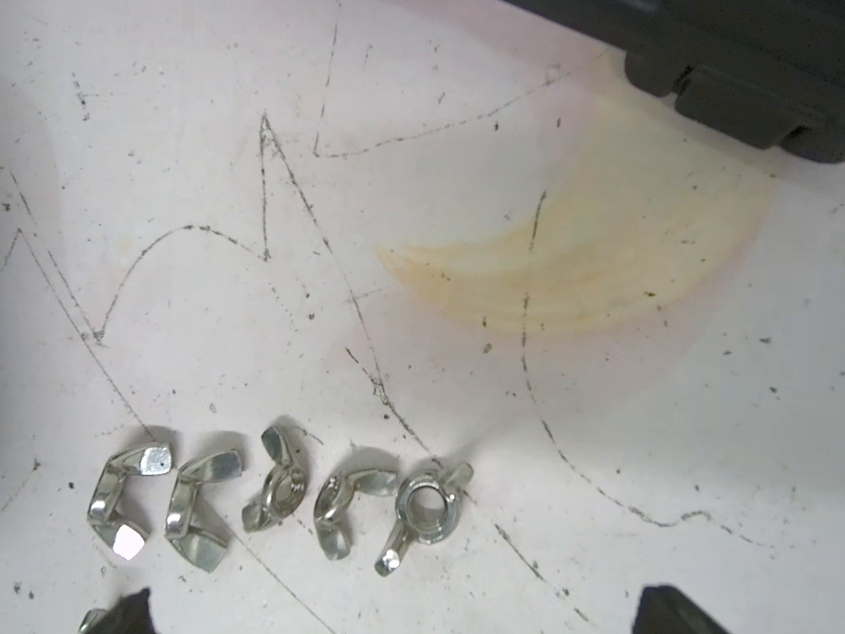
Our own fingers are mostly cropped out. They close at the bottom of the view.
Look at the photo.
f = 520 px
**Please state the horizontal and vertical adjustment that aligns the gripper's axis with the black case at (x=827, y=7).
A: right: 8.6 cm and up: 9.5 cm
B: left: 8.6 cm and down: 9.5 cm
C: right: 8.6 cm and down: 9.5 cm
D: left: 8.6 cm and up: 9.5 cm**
A

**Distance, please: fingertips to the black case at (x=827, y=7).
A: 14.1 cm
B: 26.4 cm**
A

